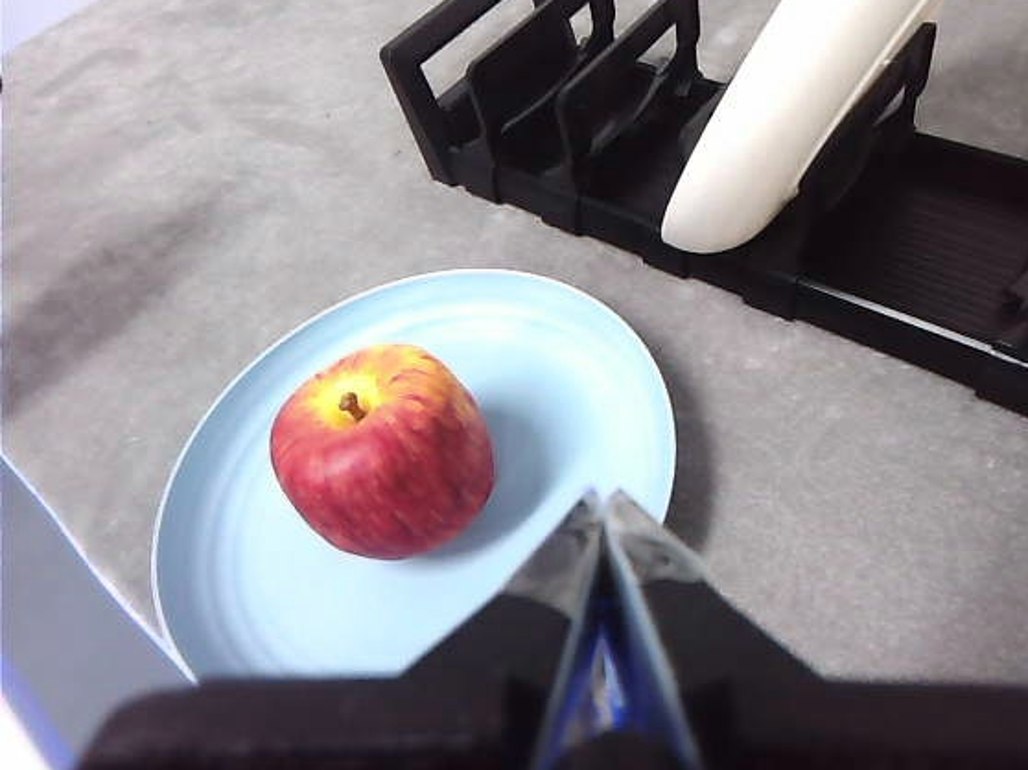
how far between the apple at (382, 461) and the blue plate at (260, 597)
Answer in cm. 9.3 cm
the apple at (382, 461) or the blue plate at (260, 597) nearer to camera the apple
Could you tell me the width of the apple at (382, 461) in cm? 6.8 cm
